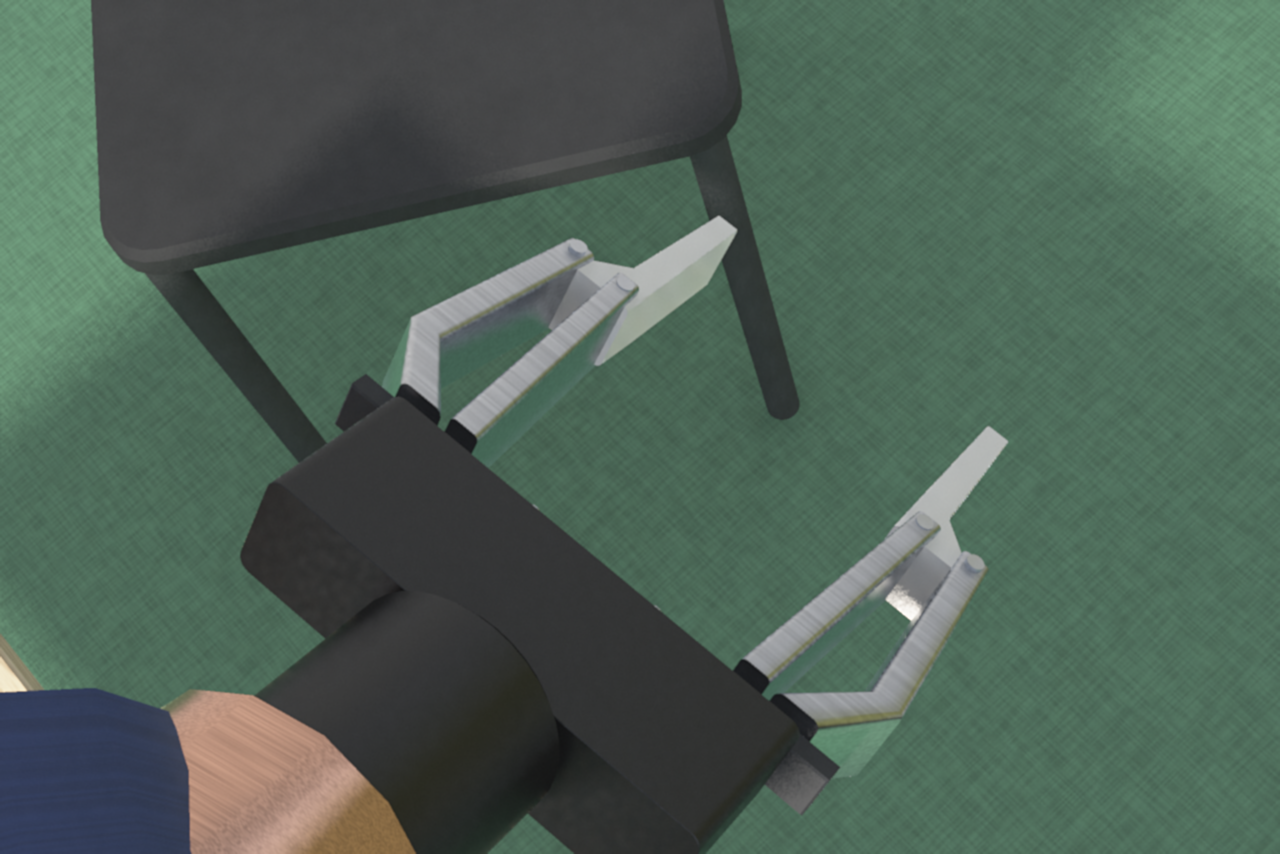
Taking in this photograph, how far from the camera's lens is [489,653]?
16.27 inches

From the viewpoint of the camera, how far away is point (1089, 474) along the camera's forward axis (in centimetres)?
173.9

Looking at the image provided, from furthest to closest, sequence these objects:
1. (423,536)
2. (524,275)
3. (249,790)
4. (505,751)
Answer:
(524,275)
(423,536)
(505,751)
(249,790)

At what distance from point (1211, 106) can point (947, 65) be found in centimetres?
23.1

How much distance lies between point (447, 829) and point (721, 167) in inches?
42.72

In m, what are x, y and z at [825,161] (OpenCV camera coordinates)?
(0.163, -0.234, 1.903)

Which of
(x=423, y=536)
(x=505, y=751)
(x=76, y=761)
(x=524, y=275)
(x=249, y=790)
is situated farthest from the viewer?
(x=524, y=275)

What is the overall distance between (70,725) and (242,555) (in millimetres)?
114

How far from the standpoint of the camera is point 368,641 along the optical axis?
16.15 inches

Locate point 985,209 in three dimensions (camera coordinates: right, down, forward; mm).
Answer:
(296, -187, 1855)

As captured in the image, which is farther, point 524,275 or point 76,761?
point 524,275

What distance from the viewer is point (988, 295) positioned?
182.1cm

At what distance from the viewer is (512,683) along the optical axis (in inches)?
16.26

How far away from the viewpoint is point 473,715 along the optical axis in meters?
0.40

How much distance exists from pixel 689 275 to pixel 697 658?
0.13 metres

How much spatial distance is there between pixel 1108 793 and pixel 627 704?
126.9 centimetres

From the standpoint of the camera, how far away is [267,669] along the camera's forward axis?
1.80 m

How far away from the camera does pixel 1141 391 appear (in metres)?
1.76

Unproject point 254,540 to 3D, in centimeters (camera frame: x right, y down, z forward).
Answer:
(-8.0, 2.4, 45.0)

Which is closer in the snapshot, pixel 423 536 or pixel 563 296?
pixel 423 536

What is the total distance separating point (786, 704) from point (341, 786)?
11.9 cm

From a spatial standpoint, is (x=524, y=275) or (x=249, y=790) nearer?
(x=249, y=790)

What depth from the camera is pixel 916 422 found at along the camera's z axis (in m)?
1.78
